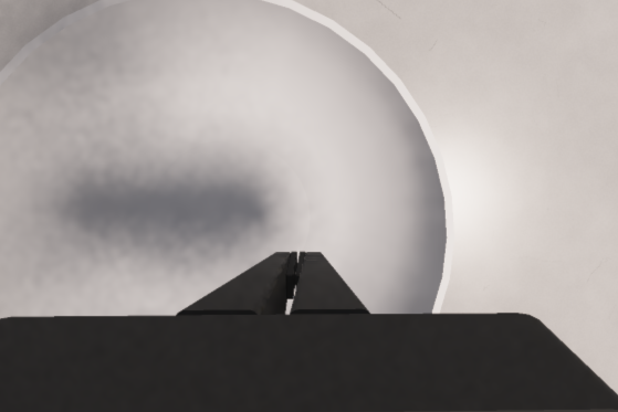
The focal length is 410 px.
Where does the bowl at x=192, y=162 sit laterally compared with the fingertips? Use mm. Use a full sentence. Relative to the jaws, the side-to-side position of the bowl at x=192, y=162 is 53 mm left.
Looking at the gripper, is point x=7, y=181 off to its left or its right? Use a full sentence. To grasp point x=7, y=181, the jaws have to slide left.
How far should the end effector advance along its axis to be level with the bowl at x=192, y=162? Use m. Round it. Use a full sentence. Moving straight along its axis, the tool tip reaches the level of the bowl at x=192, y=162 after 0.05 m.
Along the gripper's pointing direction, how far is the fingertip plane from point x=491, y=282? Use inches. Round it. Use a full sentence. Along the gripper's pointing direction, point x=491, y=282 lies ahead of the fingertips by 2 in.
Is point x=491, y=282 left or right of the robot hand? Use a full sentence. Relative to my fingers, point x=491, y=282 is on my right.
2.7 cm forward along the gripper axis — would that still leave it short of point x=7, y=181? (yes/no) No
